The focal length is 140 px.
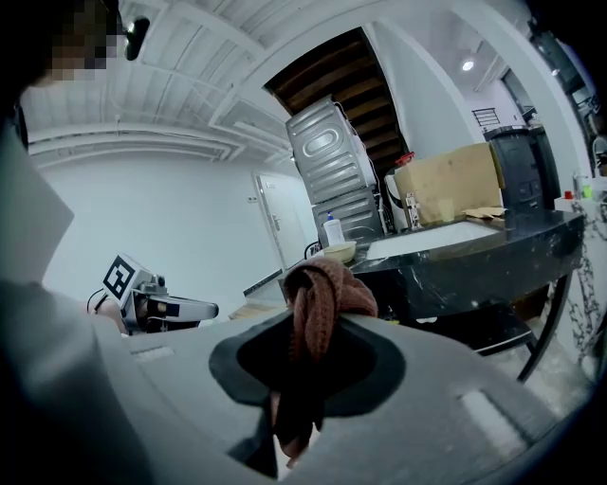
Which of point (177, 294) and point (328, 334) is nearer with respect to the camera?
point (328, 334)

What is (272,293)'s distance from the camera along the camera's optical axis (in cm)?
201.7

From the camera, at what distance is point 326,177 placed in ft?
3.522

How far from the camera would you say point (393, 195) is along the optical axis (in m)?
1.496

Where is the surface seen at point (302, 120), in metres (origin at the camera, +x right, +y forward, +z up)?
(-0.036, 1.041, 1.030)

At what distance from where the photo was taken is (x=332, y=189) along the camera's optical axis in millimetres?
1076

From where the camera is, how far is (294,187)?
11.912ft

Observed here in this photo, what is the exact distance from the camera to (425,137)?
1.144 meters

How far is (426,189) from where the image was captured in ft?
1.912

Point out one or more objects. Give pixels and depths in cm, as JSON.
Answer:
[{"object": "bunched reddish-brown cloth", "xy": [321, 289], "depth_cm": 8.7}]

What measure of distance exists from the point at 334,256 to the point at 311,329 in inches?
15.28

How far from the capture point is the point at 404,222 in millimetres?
1409

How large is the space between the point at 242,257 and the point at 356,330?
2364mm

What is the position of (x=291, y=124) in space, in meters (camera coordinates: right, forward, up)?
(-0.132, 1.094, 1.037)

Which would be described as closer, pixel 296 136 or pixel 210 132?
pixel 296 136

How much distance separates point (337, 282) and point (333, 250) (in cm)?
38.7

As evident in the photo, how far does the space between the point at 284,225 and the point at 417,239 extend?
275.7 cm

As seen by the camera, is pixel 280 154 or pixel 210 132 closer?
pixel 210 132
